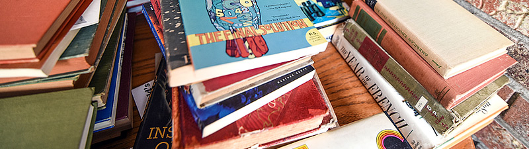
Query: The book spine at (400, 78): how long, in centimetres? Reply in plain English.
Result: Based on the photo, the length of the book spine at (400, 78) is estimated at 20 centimetres.
